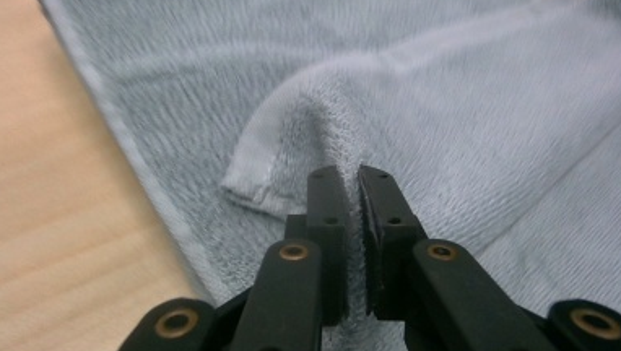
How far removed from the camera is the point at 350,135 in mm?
116

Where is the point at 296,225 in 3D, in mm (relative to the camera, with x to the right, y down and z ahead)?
(-3, 12, 86)

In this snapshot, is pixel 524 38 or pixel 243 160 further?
pixel 524 38

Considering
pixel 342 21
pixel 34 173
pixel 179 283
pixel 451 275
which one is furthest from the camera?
pixel 342 21

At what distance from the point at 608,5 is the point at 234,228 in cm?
28.9

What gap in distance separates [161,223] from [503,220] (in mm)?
110

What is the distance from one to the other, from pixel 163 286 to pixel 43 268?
0.116 ft

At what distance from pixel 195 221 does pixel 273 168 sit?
27 mm

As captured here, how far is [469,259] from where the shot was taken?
6.8 cm

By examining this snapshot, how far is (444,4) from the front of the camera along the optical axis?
0.197 metres

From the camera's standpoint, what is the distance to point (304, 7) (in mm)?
170

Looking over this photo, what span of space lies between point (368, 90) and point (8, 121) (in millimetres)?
129

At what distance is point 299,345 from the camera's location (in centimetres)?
4.9

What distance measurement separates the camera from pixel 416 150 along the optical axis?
0.424 feet

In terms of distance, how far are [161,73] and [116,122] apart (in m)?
0.028

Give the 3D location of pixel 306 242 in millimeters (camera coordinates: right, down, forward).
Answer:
(-1, 14, 74)

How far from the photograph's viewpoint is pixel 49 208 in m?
0.107

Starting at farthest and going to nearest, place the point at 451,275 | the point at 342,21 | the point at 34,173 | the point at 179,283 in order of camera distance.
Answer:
the point at 342,21 > the point at 34,173 > the point at 179,283 > the point at 451,275

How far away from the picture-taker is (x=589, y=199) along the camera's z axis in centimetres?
14.6

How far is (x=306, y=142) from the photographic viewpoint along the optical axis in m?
0.112

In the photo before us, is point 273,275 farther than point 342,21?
No

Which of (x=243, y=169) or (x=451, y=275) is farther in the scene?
(x=243, y=169)

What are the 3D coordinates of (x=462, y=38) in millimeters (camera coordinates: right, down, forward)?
(81, -73, 185)
